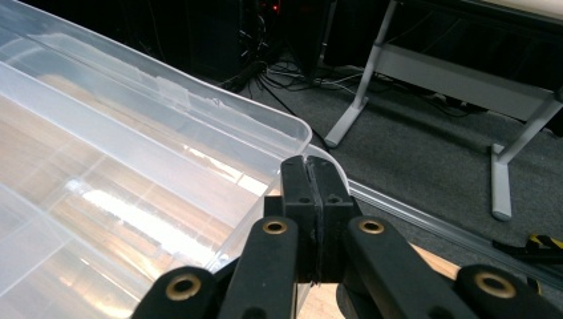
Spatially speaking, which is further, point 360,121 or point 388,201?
point 360,121

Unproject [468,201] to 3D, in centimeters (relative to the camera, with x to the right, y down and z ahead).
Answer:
(80.3, 17.5, 122.3)

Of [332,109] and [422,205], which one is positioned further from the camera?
[332,109]

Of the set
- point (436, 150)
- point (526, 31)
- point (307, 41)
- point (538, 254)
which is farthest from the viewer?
point (307, 41)

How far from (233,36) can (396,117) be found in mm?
955

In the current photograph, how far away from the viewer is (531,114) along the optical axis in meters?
1.231

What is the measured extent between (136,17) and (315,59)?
2.863 ft

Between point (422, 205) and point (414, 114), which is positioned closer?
point (422, 205)

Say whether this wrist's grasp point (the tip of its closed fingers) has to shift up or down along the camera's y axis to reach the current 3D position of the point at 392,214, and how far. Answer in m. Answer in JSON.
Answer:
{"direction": "down", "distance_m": 0.208}

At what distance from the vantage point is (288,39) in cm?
173.0

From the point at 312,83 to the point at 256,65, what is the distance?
332 millimetres

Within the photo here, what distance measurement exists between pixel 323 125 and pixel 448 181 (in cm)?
62.8

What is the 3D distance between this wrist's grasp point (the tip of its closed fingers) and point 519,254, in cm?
132.6

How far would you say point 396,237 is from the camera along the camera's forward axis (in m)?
0.068

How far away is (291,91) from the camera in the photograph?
1662 mm

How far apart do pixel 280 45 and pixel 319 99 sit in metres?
0.476

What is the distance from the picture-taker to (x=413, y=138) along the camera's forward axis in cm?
146.9

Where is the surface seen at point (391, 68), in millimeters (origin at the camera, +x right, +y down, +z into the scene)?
(526, -436, 1363)

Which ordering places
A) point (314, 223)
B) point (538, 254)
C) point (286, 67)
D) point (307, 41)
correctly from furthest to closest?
point (286, 67), point (307, 41), point (538, 254), point (314, 223)

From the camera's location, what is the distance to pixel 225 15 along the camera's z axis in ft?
4.261

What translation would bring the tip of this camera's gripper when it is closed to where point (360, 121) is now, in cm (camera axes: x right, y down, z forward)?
(41.5, -21.3, 141.2)

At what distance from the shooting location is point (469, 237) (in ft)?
3.616

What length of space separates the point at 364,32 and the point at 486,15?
0.949 metres

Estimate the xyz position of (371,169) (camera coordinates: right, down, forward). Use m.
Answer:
(0.406, 0.041, 1.289)

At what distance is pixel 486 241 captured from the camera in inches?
43.20

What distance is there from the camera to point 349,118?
148.4 cm

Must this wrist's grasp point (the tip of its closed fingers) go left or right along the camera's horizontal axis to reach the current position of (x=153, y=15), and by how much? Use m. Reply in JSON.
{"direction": "left", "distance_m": 0.570}
